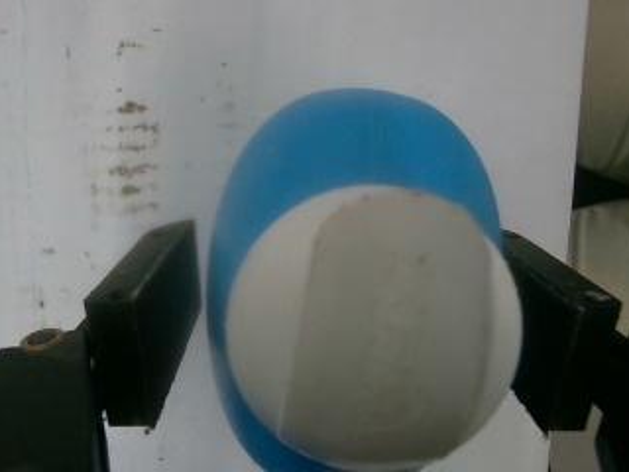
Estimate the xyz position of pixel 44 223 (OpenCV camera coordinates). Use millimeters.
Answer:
(-155, -7, 234)

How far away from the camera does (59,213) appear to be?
9.20 inches

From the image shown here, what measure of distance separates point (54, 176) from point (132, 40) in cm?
8.8

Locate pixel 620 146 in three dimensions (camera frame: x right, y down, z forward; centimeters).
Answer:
(25.2, -7.4, 36.6)

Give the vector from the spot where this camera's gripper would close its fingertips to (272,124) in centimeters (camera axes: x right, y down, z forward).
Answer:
(-2.5, -6.7, 11.5)

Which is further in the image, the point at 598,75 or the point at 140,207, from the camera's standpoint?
the point at 598,75

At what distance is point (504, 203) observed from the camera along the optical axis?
0.764 ft

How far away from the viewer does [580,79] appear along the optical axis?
0.228 metres

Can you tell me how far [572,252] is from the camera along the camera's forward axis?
37.4cm

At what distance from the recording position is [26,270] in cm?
23.7

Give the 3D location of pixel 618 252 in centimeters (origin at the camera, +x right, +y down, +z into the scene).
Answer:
(25.2, 1.4, 36.9)

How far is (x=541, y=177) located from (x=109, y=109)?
0.236 m

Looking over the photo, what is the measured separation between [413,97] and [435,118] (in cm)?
1.7

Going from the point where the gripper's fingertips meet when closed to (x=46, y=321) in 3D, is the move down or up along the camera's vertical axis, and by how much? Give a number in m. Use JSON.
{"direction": "down", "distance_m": 0.043}

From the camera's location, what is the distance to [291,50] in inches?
8.90

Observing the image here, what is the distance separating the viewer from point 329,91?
0.227m

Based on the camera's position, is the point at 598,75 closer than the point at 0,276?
No

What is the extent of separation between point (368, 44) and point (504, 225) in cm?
12.0

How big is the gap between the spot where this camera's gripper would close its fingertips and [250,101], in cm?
14.4

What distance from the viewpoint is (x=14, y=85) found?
22.8 cm

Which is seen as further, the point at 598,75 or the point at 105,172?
the point at 598,75

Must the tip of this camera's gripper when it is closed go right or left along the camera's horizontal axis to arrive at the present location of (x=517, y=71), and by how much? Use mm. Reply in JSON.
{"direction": "right", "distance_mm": 103}

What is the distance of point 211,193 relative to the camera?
233mm

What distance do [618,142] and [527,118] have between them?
0.193 meters
